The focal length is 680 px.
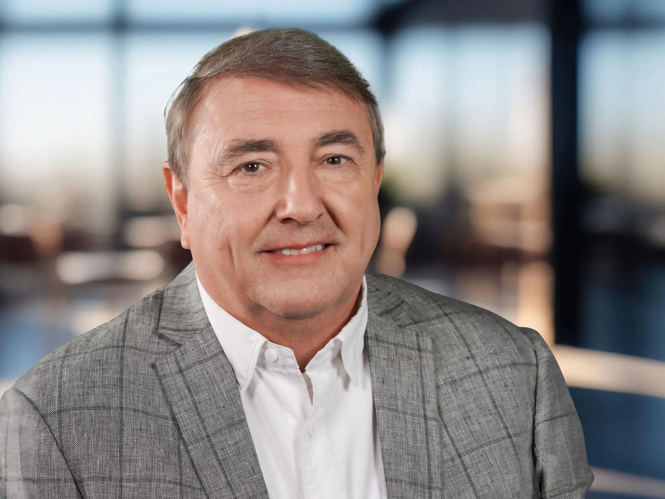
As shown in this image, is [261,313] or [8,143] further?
[8,143]

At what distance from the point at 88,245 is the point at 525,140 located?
170 inches

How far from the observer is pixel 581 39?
639cm

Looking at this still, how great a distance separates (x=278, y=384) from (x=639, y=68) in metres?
6.24

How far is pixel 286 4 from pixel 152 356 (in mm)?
6040

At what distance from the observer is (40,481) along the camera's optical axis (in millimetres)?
1079

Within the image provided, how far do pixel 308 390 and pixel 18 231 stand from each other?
6.43 meters

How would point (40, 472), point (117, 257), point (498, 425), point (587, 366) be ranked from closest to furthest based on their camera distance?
point (40, 472), point (498, 425), point (587, 366), point (117, 257)

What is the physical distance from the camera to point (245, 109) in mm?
1182

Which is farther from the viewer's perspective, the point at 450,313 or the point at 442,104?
the point at 442,104

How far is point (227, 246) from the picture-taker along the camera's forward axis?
3.88 feet

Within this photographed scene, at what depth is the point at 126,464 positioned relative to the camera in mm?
1099

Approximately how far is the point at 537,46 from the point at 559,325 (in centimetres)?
261

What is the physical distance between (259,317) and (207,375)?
14cm

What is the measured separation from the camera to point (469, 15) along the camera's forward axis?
6.61 m

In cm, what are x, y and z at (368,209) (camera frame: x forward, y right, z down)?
(125, 6, -7)

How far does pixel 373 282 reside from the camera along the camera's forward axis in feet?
5.08

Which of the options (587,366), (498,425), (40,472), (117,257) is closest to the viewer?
(40,472)

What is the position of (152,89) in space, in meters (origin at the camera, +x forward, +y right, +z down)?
(6.52, -1.72, -1.53)

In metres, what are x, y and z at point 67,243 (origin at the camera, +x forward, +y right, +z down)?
(6.70, -2.60, -0.06)

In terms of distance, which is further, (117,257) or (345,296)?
(117,257)

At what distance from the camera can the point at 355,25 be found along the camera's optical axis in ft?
21.6

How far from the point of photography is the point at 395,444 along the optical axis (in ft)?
4.09
